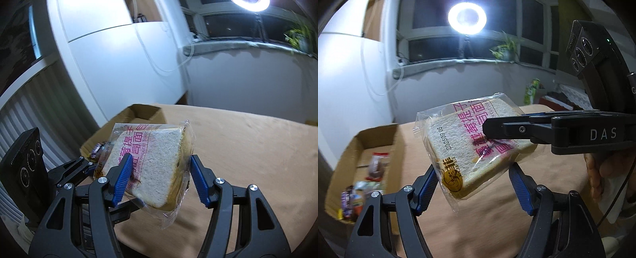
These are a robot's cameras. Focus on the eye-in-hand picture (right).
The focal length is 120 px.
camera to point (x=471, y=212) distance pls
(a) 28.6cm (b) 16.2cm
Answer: b
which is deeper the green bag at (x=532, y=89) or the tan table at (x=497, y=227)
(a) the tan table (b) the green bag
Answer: b
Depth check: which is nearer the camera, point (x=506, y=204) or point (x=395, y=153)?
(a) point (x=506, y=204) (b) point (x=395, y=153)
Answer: a
